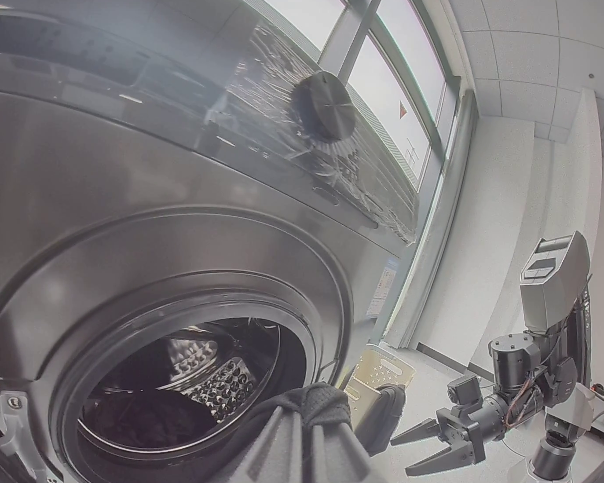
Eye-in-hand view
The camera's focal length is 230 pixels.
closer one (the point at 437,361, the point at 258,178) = point at 258,178
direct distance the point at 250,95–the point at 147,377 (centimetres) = 57.1
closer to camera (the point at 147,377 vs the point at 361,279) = point at 361,279
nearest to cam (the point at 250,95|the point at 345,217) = point at 250,95
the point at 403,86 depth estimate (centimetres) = 141.4
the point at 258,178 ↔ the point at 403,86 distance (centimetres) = 181.4
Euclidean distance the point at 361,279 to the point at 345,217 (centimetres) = 10.6
